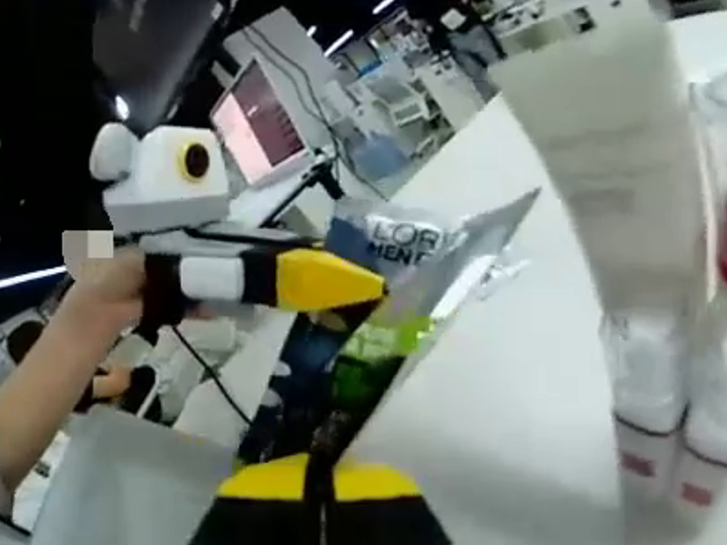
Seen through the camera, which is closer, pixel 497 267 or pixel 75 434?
pixel 75 434

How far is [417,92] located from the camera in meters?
3.06

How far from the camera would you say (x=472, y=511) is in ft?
0.59

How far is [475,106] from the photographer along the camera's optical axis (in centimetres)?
273.4

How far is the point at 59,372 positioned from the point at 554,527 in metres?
0.32

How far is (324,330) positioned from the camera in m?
0.19

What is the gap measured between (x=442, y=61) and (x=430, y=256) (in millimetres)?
2988

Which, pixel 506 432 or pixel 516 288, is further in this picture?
pixel 516 288

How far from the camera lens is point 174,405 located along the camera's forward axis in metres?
1.28

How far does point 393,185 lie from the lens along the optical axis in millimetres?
3345

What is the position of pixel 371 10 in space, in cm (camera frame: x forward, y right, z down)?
(415.9, 19.5, -340.4)

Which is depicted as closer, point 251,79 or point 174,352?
point 251,79

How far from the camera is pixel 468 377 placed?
0.27 metres

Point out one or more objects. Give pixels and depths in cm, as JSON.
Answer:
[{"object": "tube", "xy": [620, 141], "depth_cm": 8.1}]

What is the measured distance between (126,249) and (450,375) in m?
0.24

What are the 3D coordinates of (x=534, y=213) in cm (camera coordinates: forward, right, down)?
(37.8, 18.3, -6.3)

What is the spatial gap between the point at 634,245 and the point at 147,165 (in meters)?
0.23

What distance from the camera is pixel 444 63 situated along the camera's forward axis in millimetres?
2616
